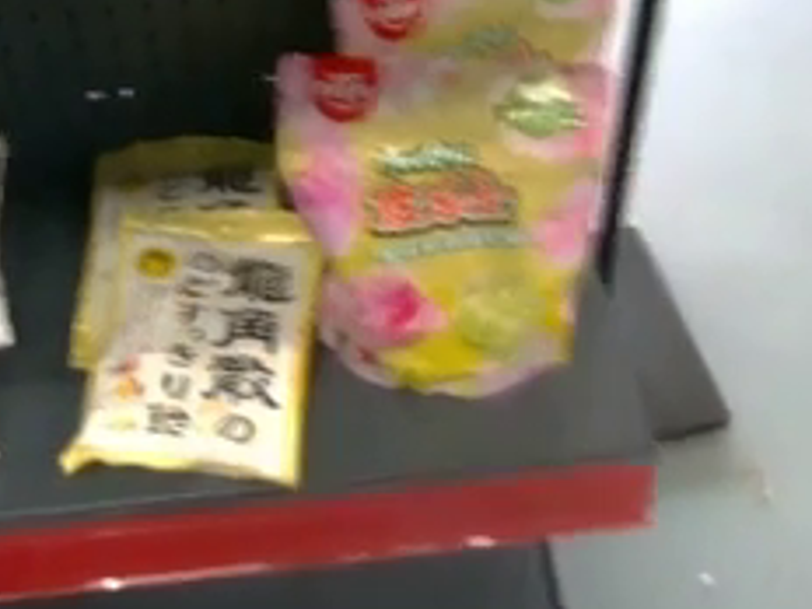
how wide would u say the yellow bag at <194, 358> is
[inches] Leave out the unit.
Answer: 4.7
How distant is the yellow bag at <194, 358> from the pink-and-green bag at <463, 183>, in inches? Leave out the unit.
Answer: 7.8
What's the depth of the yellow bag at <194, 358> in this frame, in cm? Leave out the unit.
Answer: 68.7
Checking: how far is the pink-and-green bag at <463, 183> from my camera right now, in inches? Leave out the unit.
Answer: 24.3
